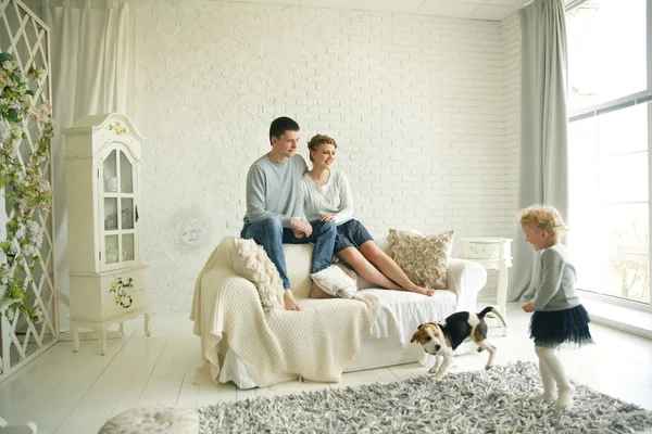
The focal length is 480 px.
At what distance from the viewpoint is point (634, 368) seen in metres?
2.80

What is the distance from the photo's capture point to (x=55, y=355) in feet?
10.6

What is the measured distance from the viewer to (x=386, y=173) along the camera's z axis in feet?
15.7

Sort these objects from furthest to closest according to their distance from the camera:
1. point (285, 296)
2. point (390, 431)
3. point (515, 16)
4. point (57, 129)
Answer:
1. point (515, 16)
2. point (57, 129)
3. point (285, 296)
4. point (390, 431)

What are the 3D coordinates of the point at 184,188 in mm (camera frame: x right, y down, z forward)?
(-1286, -261, 4348)

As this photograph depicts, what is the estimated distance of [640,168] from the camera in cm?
388

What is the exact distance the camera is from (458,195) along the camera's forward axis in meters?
4.99

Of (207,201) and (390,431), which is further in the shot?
(207,201)

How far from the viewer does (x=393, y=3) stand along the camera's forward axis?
458 centimetres

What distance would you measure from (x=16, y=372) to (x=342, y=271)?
6.77 ft

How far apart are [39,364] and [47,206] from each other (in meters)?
1.01

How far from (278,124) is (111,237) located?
4.94ft

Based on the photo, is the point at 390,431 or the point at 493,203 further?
the point at 493,203

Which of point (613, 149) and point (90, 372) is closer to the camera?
point (90, 372)

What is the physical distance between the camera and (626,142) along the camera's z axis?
399 centimetres

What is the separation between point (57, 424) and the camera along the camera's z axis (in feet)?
7.07

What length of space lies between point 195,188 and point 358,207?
1.55 metres

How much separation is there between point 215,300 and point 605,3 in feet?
13.8

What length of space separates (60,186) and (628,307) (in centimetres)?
479

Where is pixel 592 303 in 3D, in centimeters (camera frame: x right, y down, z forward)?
(235, 76, 422)

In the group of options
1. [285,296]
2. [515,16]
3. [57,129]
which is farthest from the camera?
[515,16]

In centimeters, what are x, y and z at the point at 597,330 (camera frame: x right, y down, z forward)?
(207, 87, 365)

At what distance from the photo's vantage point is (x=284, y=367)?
2621 millimetres
